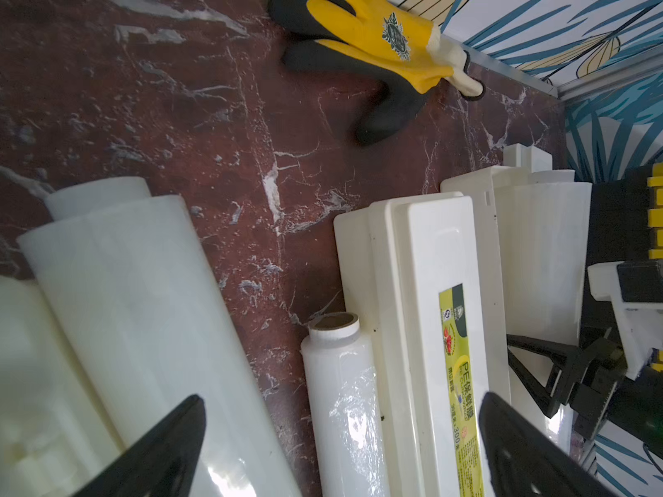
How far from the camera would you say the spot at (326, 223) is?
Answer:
24.9 cm from the camera.
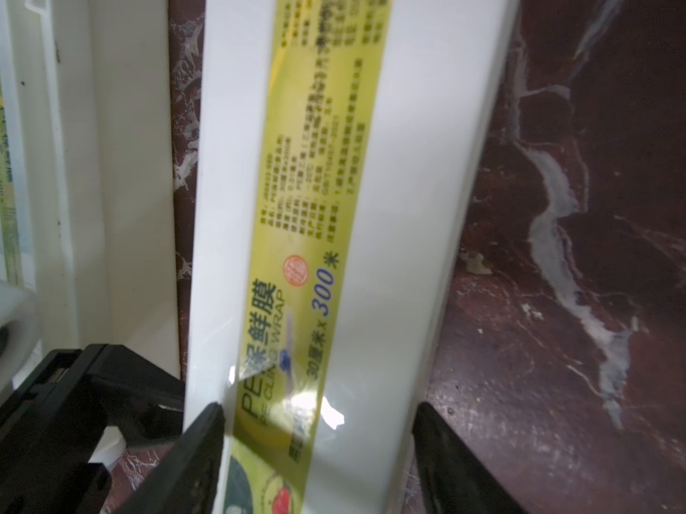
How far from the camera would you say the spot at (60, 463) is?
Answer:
12.0 cm from the camera.
